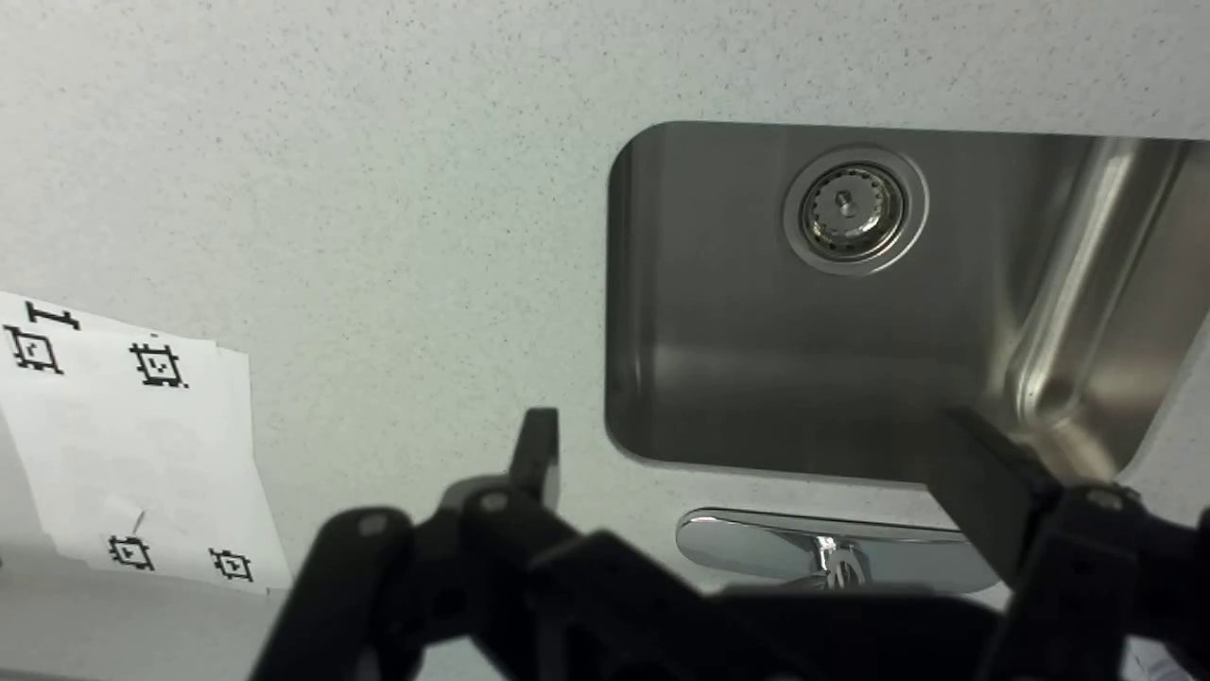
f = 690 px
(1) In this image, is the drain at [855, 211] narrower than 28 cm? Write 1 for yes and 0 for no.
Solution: 1
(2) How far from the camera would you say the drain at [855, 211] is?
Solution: 58.9 cm
